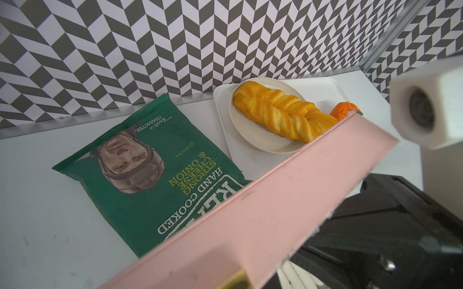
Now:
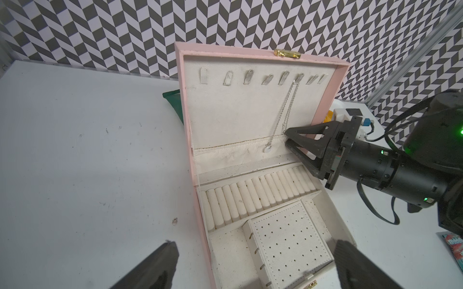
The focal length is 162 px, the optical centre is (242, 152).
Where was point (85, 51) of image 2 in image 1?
out of view
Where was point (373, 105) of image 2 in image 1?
[370, 67]
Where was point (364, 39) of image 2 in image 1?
out of view
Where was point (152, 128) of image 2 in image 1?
[55, 241]
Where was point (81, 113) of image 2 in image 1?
out of view
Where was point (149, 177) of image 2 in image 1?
out of view
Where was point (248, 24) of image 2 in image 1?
[171, 6]
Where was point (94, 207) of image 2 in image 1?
out of view
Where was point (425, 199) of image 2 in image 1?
moved
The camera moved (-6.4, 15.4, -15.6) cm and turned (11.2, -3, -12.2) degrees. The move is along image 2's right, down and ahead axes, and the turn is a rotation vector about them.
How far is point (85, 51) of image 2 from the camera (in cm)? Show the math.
Match in image 1: out of view, so can't triangulate
Depth: about 40.2 cm
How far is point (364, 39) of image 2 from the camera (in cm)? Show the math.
Match in image 1: out of view, so can't triangulate
Depth: about 52.9 cm
